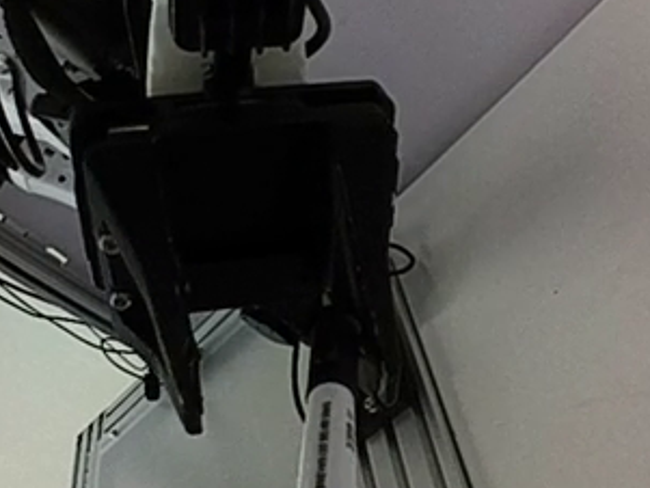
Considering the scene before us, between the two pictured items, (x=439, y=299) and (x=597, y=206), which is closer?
(x=597, y=206)

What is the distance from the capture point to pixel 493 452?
1.649 feet

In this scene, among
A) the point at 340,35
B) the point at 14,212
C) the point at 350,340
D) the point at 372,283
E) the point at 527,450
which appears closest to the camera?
the point at 350,340

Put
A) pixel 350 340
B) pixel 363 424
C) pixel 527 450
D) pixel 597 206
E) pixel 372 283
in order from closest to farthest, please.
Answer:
pixel 350 340 < pixel 372 283 < pixel 527 450 < pixel 597 206 < pixel 363 424

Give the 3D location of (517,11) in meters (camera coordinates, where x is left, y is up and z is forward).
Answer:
(-0.191, 0.227, 0.694)

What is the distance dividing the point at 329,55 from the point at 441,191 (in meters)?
0.172

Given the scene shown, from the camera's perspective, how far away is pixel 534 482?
463 millimetres

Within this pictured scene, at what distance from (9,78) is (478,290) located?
0.397 meters

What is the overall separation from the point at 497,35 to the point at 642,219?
28.0 centimetres

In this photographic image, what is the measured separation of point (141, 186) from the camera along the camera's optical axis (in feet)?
0.646

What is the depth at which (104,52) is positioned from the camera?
0.871ft

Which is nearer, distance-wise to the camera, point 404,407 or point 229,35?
point 229,35

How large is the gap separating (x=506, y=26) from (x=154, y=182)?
1.926 feet

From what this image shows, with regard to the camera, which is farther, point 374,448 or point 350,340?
point 374,448

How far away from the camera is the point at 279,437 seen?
69.5 centimetres

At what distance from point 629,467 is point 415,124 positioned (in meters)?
0.435

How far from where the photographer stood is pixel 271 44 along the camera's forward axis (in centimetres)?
19.8

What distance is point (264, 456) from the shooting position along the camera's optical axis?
69.6 centimetres

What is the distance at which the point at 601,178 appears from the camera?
56.2cm

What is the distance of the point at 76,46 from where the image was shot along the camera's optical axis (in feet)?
0.862

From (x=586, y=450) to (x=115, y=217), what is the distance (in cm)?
36.5

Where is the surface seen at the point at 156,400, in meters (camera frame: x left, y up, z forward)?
(0.216, -0.204, 0.932)

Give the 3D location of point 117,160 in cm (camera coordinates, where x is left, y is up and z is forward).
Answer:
(5.7, 2.2, 19.9)
